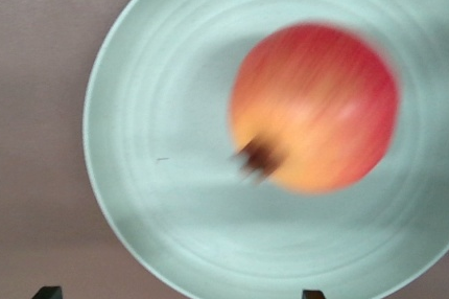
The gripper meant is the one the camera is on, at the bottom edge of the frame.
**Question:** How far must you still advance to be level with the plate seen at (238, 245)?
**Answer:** Estimated 9.8 centimetres.

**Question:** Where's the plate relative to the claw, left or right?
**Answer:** For the plate, it's right.

